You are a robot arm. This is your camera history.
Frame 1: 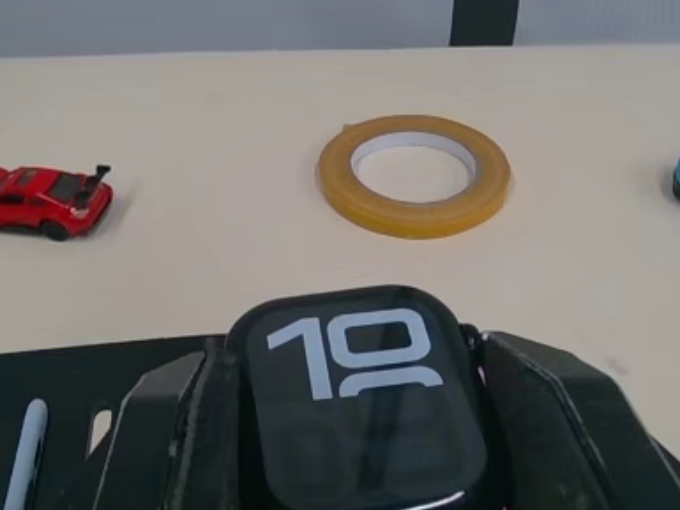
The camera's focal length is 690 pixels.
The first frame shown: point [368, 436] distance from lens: 89 millimetres
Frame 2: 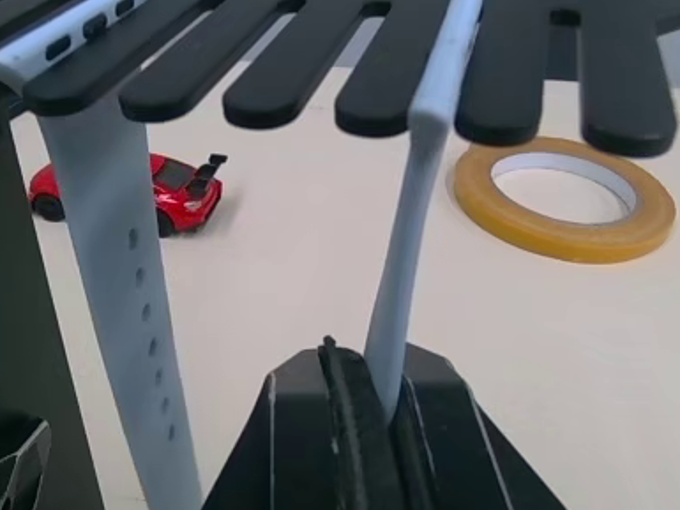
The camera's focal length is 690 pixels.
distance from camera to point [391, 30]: 75 millimetres
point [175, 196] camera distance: 344 millimetres
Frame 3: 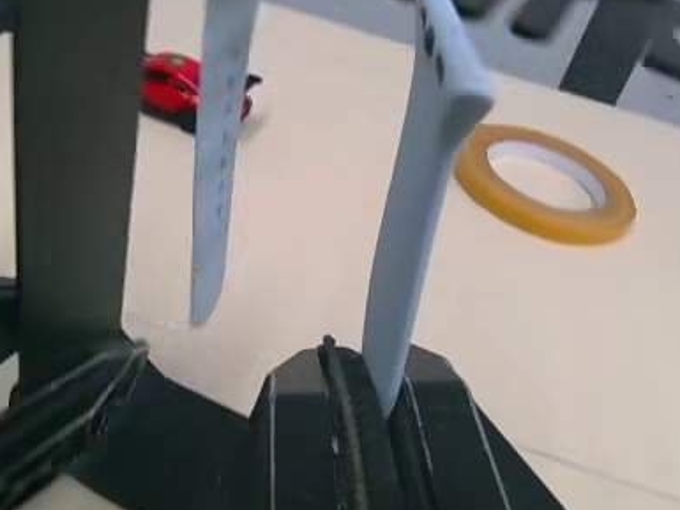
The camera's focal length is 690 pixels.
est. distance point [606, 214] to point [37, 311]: 351 millimetres
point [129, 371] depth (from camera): 200 millimetres
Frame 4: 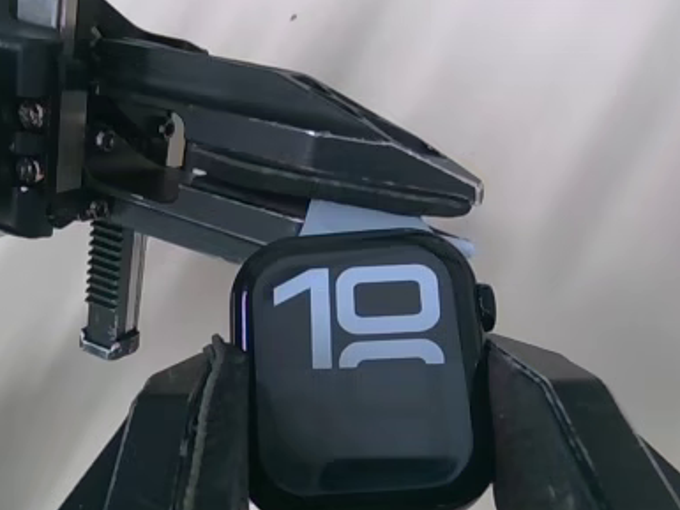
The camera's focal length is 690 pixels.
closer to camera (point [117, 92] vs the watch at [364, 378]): The watch at [364, 378]
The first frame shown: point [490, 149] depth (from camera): 452 millimetres
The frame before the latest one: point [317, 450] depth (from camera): 65 millimetres
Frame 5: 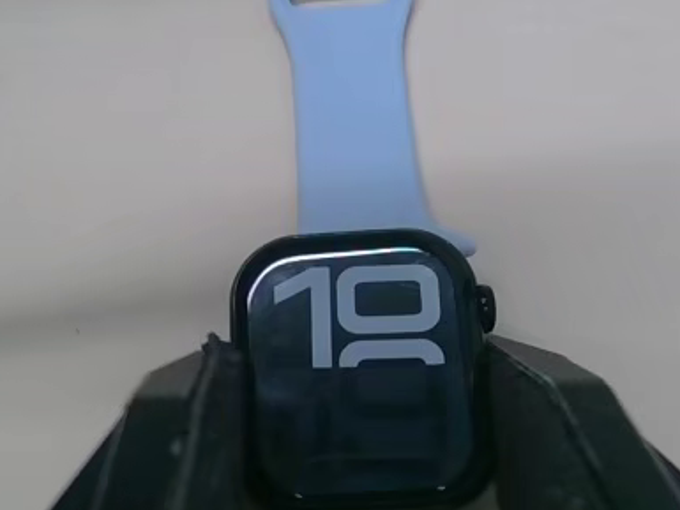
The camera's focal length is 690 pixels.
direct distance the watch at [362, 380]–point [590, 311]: 38 millimetres
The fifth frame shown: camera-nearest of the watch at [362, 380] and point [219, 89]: The watch at [362, 380]
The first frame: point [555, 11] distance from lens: 717 millimetres
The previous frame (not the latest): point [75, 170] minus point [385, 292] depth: 31 millimetres
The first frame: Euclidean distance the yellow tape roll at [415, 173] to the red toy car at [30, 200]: 237 millimetres
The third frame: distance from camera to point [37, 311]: 173 millimetres
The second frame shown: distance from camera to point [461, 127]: 64 millimetres
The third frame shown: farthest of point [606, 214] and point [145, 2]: Point [606, 214]
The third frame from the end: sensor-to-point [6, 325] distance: 182 millimetres
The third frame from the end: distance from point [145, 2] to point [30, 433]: 102 millimetres
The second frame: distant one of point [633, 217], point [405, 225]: Point [633, 217]
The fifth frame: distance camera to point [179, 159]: 120 millimetres
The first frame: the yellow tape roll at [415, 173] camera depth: 451 millimetres
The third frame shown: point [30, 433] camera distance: 154 millimetres
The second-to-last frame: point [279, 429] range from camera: 92 millimetres
